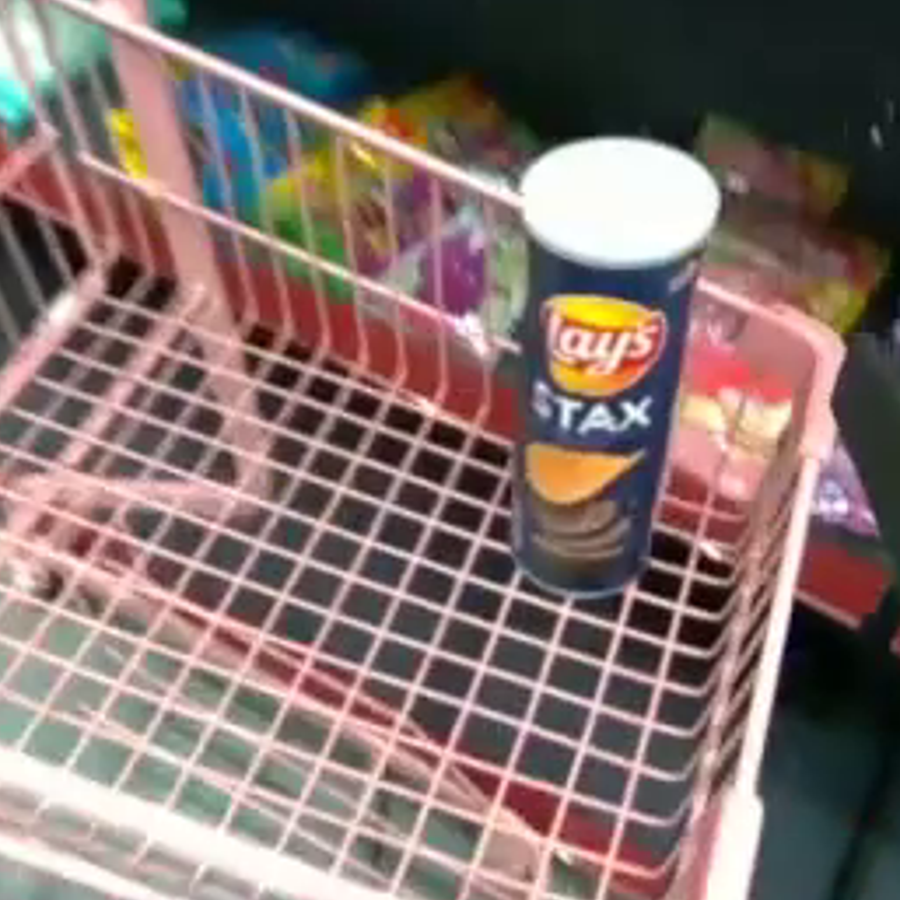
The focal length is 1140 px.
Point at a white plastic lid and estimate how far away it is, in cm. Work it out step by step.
Location: (621, 197)
Edge pixels: (523, 203), (719, 203)
Size in the image = 719 - 523 = 196 px
True size ~ 6.7 cm
Distance from the camera = focal length * true size / size in the image = 1140 * 6.7 / 196 = 39.0 cm
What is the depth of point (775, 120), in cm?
82.3
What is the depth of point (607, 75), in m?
0.870
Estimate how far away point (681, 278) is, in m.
0.393
